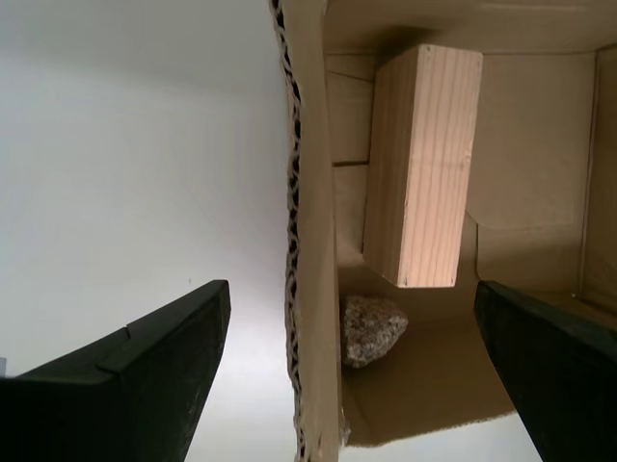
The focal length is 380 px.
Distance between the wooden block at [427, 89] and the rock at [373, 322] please Best guess: 13.4 centimeters.
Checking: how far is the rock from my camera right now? Roughly 22.9 centimeters from the viewpoint.
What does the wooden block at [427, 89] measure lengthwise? It comes to about 12.3 centimeters.
